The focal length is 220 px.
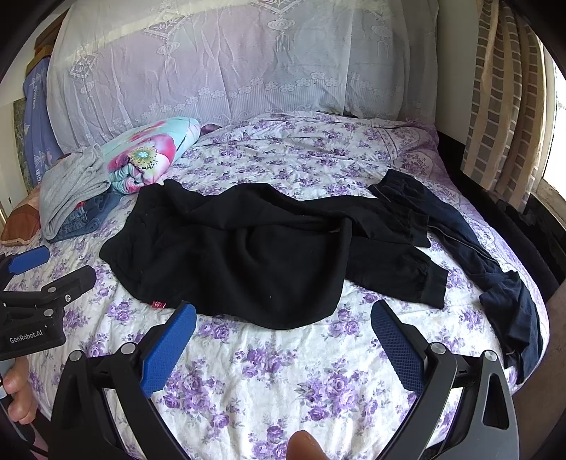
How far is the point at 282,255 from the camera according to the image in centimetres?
31.9

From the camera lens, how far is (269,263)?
0.999ft

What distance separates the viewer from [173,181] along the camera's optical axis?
1.460 feet

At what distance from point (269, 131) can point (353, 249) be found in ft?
1.828

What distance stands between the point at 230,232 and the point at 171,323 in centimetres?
29.2

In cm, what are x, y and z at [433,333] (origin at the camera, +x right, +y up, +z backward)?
(20.9, -12.8, -23.3)

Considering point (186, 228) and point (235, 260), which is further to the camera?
point (186, 228)

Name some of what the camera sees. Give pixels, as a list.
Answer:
- curtain [502, 106]

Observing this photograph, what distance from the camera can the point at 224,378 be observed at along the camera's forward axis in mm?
198

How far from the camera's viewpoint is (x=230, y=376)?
0.201 m

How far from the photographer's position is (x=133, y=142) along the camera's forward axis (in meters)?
0.541

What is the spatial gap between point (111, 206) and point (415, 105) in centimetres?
114.2

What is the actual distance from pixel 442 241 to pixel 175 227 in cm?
54.9

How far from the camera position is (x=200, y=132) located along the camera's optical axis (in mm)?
782

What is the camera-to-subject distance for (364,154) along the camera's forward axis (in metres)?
0.657

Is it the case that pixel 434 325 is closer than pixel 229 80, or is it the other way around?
pixel 434 325

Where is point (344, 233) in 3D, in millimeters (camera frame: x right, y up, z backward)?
(96, 13, -340)

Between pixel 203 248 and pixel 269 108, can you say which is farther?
pixel 269 108
